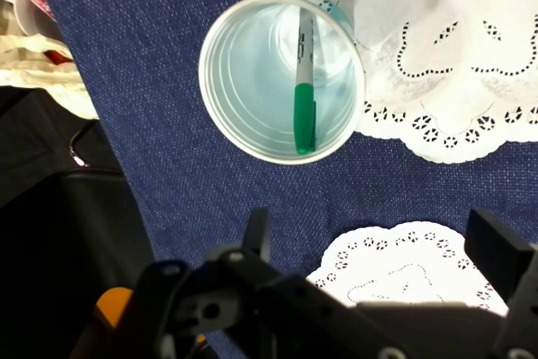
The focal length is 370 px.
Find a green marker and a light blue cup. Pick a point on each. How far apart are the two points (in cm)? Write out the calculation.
Green marker: pixel (305, 82), depth ~ 24.6 cm
Light blue cup: pixel (247, 100), depth ~ 24.6 cm
Offset in the image plane ~ 4.0 cm
Depth offset = 24.6 - 24.6 = 0.0 cm
Straight-line distance = sqrt(offset in the image plane**2 + depth offset**2) = sqrt(4.0**2 + 0.0**2) = 4.0 cm
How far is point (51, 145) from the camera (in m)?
1.387
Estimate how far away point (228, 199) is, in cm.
41.6
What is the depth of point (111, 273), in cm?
98.1
